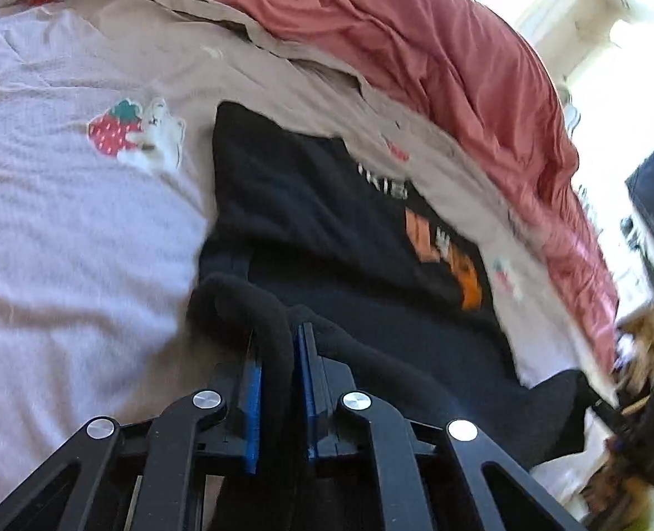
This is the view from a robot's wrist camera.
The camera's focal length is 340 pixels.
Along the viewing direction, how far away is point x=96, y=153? ~19.9 cm
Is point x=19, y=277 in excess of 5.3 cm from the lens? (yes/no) Yes
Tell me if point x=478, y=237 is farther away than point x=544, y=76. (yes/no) No
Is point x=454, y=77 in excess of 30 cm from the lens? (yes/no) Yes
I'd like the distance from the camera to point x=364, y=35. ~55.6 cm
